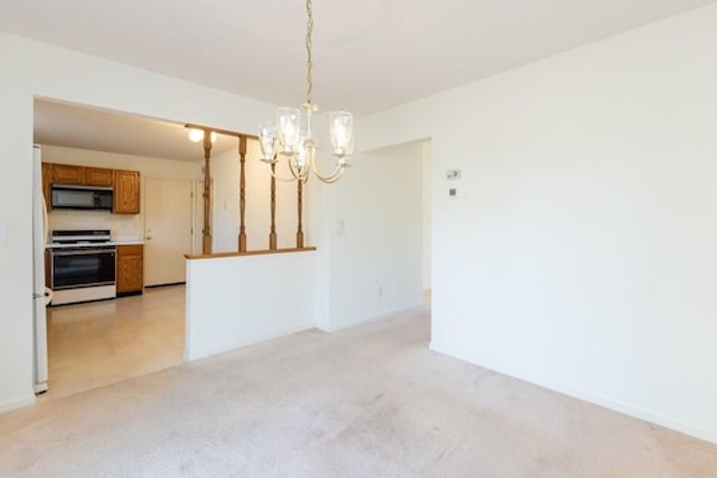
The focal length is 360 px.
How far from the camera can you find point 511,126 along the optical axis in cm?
290

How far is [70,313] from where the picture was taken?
4.73m

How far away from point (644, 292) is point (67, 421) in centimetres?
376

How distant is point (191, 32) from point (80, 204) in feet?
15.2

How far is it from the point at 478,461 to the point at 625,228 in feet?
5.74

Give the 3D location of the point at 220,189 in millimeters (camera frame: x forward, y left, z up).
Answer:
(6403, 2531, 916)

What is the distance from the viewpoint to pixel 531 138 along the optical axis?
110 inches

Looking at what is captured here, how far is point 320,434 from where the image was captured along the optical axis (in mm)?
2172

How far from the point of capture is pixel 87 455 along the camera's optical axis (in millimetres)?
1937

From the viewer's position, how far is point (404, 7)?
6.47ft

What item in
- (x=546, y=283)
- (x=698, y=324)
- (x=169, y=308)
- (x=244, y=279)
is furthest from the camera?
(x=169, y=308)

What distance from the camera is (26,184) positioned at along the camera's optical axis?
2390 mm

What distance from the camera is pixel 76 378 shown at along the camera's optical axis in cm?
286

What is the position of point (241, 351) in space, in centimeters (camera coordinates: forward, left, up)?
(349, 114, -108)

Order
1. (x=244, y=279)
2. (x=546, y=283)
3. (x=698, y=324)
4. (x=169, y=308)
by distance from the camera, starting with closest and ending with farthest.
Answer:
1. (x=698, y=324)
2. (x=546, y=283)
3. (x=244, y=279)
4. (x=169, y=308)

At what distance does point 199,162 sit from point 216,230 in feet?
4.93

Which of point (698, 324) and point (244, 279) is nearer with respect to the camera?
point (698, 324)

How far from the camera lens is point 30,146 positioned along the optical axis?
2.39m

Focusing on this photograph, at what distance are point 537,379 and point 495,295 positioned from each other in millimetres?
698

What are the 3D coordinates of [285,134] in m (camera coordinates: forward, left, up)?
(1.71, 0.36, 0.52)

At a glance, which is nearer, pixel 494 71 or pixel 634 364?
pixel 634 364

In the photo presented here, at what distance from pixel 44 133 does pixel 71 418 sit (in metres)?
4.20
